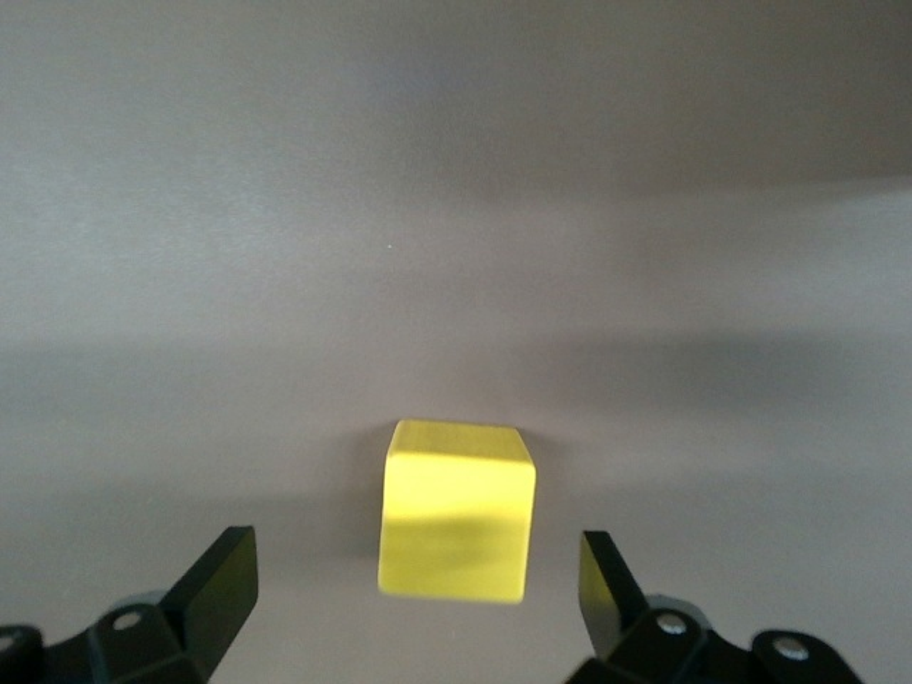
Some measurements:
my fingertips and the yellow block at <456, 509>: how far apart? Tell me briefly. The gap between the jaw tips and the yellow block at <456, 509> is about 2.1 centimeters.
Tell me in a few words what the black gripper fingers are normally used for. Grasping and holding objects
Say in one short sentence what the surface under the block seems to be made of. It seems to be made of smooth metal or a similar grey material.
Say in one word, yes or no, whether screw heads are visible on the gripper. Yes
